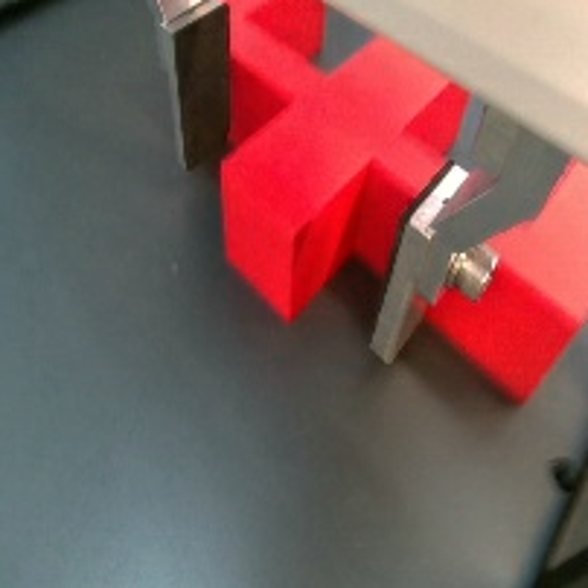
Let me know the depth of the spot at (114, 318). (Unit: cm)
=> Approx. 14.2 cm
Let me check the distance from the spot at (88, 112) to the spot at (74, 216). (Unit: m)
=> Approx. 0.048 m
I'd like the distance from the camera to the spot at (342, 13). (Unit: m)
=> Approx. 0.237 m
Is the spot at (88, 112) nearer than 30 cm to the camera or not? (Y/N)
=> Y
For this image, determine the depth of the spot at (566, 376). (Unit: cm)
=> Approx. 14.3 cm
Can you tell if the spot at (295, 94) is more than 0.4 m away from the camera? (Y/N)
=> N
